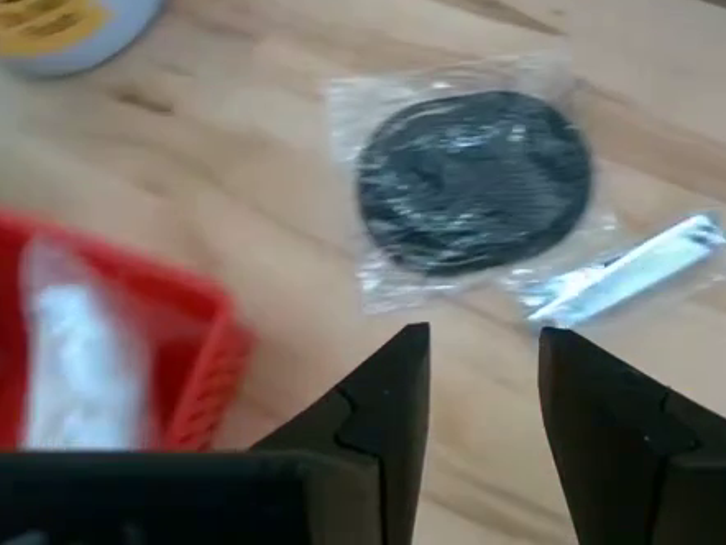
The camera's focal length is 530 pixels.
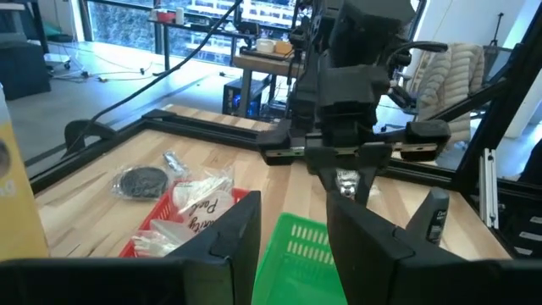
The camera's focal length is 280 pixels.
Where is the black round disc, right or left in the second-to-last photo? right
